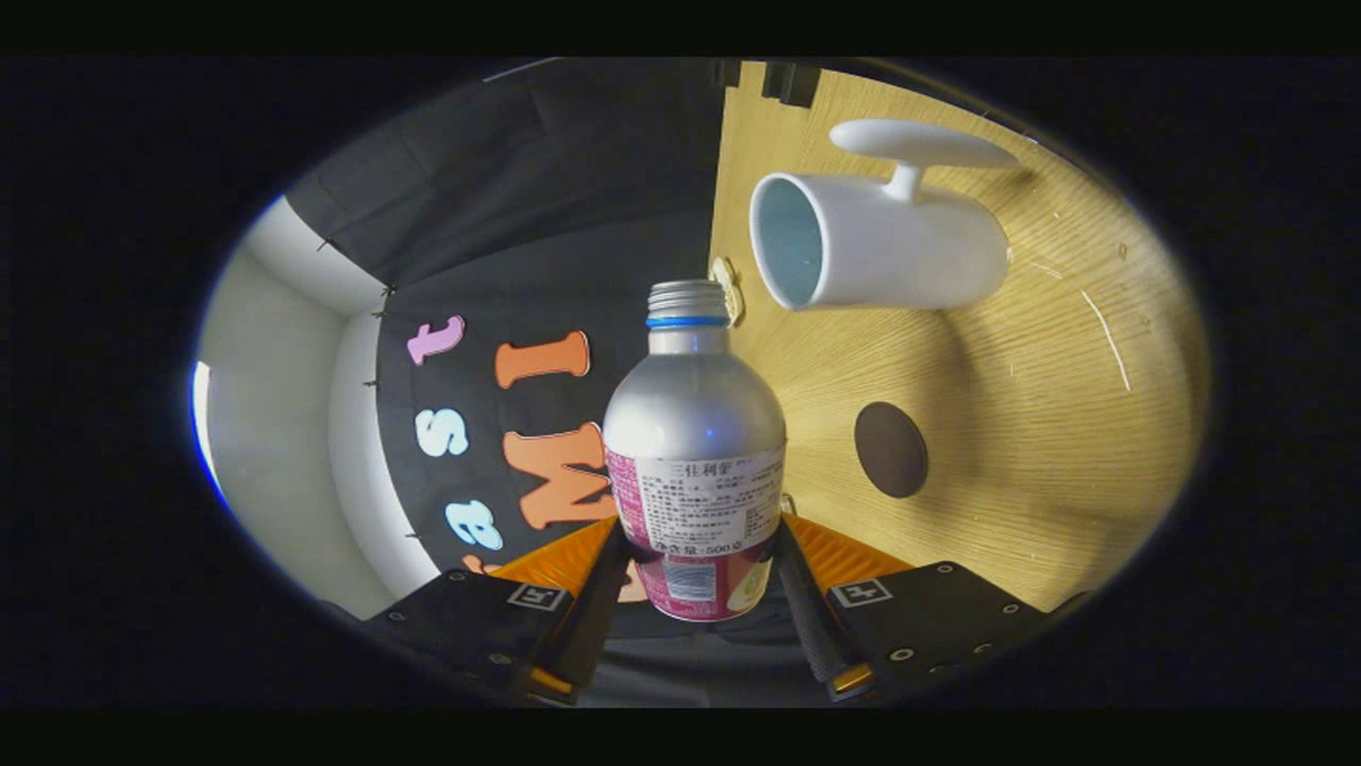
(1) Is the bottle at (x=692, y=416) more than 0.035 m wide, edge to edge? Yes or no?
Solution: Yes.
